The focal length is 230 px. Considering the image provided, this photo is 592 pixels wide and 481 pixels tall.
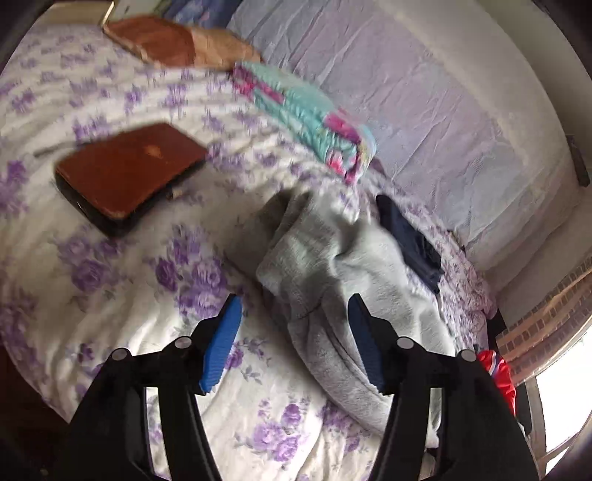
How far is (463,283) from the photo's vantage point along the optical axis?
801 millimetres

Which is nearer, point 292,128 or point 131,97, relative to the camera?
point 131,97

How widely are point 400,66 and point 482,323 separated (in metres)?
1.157

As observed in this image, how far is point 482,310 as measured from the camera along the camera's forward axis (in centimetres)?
77.1

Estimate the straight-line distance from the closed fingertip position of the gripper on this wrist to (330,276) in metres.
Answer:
0.029

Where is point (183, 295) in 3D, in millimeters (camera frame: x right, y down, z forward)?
(-66, 32, 123)

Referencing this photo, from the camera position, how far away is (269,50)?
69.7 centimetres

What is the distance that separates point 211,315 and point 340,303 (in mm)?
78

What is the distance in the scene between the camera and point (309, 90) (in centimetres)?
55.2

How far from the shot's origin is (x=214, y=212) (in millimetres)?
189

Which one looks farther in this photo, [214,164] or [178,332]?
[214,164]

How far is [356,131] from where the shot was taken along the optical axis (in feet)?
1.584

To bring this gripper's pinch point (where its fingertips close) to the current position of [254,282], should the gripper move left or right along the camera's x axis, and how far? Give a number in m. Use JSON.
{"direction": "left", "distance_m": 0.030}

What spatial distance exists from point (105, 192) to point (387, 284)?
21.2 cm

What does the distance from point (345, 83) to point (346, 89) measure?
0.093ft

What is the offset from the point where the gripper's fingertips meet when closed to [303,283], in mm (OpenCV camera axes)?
(6, -9, 13)

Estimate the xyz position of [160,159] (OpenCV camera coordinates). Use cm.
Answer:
(-11.2, -6.9, 15.7)

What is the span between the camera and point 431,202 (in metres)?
0.819

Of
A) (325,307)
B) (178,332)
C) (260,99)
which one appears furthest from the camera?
(260,99)

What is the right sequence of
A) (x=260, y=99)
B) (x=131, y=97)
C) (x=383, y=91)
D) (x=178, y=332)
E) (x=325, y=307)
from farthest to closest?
(x=383, y=91) > (x=260, y=99) > (x=131, y=97) > (x=325, y=307) > (x=178, y=332)

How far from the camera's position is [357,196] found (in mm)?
542

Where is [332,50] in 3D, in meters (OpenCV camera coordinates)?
(0.151, -0.751, 0.649)

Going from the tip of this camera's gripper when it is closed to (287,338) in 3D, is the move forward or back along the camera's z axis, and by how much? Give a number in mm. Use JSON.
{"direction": "forward", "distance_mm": 24}

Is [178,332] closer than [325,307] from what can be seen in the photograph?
Yes

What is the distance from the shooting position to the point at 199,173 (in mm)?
210

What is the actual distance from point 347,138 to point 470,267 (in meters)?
0.862

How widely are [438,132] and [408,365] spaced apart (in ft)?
3.168
